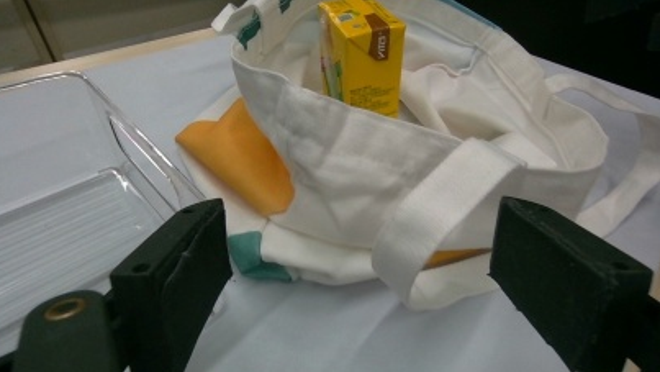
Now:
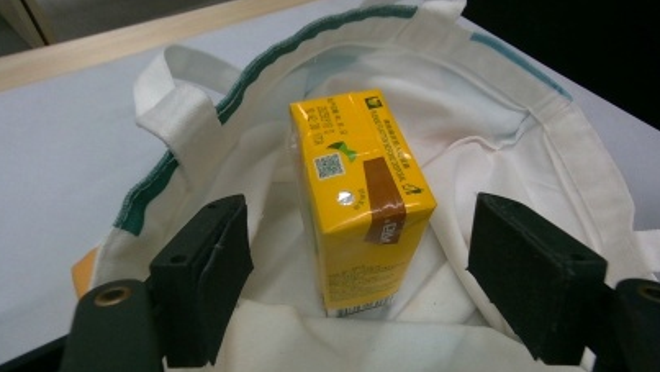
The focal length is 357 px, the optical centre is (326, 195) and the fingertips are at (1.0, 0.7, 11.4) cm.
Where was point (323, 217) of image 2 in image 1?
[344, 31]
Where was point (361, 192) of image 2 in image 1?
[364, 24]
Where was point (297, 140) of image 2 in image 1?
[325, 16]
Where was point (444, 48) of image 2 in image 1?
[409, 5]
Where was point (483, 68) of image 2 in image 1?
[439, 17]
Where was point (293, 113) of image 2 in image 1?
[321, 7]
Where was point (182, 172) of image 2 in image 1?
[261, 33]
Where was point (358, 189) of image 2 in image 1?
[363, 23]
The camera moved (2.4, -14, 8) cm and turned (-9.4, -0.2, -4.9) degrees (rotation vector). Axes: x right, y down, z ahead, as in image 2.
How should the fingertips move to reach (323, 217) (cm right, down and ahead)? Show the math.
Same point in image 1: (344, 31)
Lens distortion: small
With the camera's turn undone = (344, 31) rotated by (9.4, 0.2, 4.9) degrees = (365, -44)
Parallax in y = -44 − 217 = -261 px
Pixels from centre = -44 − 195 = -239 px
Depth = (focal length × move down − pixels from centre × move ahead) / parallax = (357 × (-14) − (-239) × 8) / (-261) = (-4998 − (-1912)) / (-261) = -3086 / (-261) = 11.8 cm
Right of the camera = (x − centre x) × depth / focal length = (323 − 326) × 11.8 / 357 = -0.1 cm
Down from the camera = (y − centre y) × depth / focal length = (217 − 195) × 11.8 / 357 = 0.7 cm
From the fingertips = (right, down, depth) − fingertips = (-0.1, 0.7, 11.8) − (1.0, 0.7, 11.4) = (-1.1, 0.0, 0.4) cm
Between the fingers? yes
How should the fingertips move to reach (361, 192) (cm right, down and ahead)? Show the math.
Same point in image 1: (364, 24)
Lens distortion: small
With the camera's turn undone = (364, 24) rotated by (9.4, 0.2, 4.9) degrees = (388, -50)
Parallax in y = -50 − 192 = -242 px
Pixels from centre = -50 − 195 = -245 px
Depth = (focal length × move down − pixels from centre × move ahead) / parallax = (357 × (-14) − (-245) × 8) / (-242) = (-4998 − (-1960)) / (-242) = -3038 / (-242) = 12.6 cm
Right of the camera = (x − centre x) × depth / focal length = (361 − 326) × 12.6 / 357 = 1.2 cm
Down from the camera = (y − centre y) × depth / focal length = (192 − 195) × 12.6 / 357 = -0.1 cm
From the fingertips = (right, down, depth) − fingertips = (1.2, -0.1, 12.6) − (1.0, 0.7, 11.4) = (0.2, -0.8, 1.2) cm
Between the fingers? maybe
